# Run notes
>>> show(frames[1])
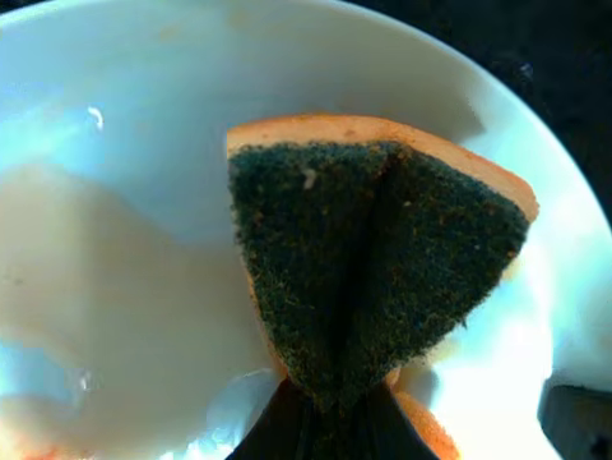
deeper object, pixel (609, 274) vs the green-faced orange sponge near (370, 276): pixel (609, 274)
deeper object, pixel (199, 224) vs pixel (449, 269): pixel (199, 224)
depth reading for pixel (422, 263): 72 mm
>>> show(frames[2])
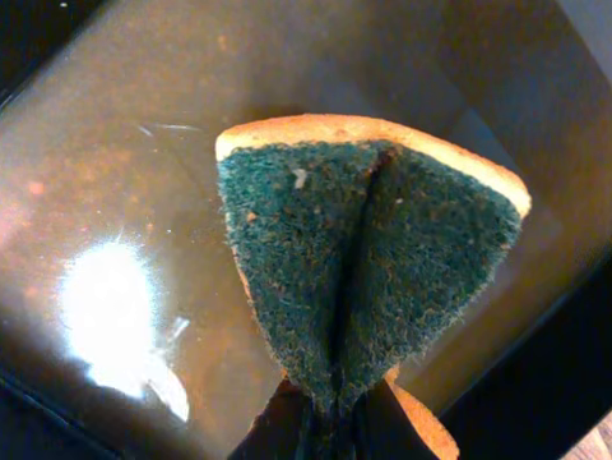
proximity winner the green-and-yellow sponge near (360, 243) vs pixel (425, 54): the green-and-yellow sponge near (360, 243)
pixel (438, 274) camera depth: 69 mm
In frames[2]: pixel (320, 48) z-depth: 123 mm
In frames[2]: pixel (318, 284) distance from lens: 73 mm
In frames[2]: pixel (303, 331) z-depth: 72 mm
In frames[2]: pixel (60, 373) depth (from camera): 133 mm
